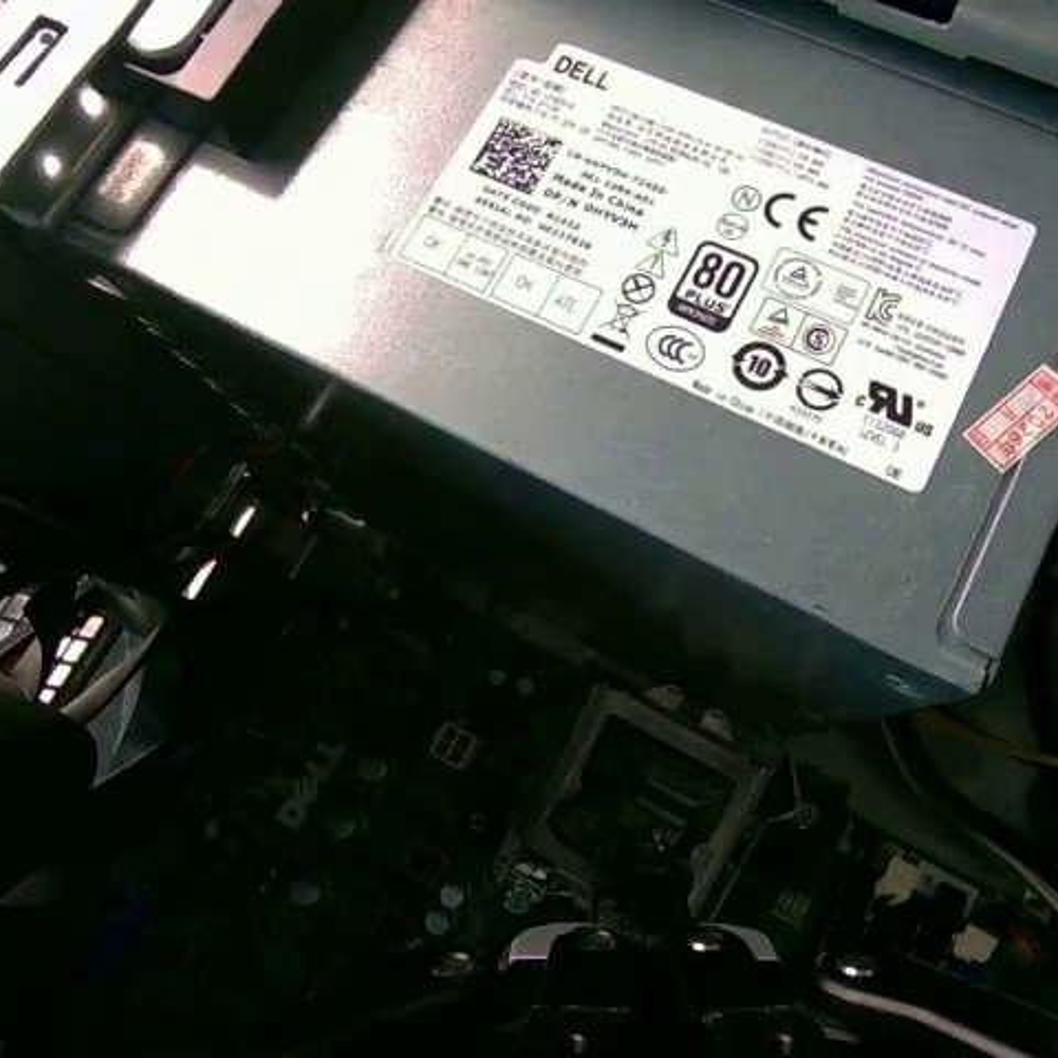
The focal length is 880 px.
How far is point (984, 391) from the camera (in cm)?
11.1
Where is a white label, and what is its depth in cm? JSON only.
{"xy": [726, 252], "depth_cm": 11.9}
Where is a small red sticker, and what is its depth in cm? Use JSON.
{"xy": [1023, 422], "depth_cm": 11.0}
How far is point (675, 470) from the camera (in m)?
0.111
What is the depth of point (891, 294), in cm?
11.5
